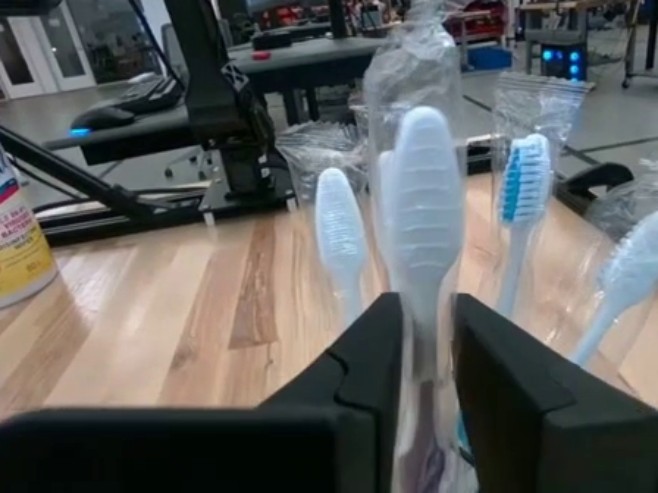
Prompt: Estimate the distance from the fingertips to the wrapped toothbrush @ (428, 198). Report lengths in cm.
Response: 3cm

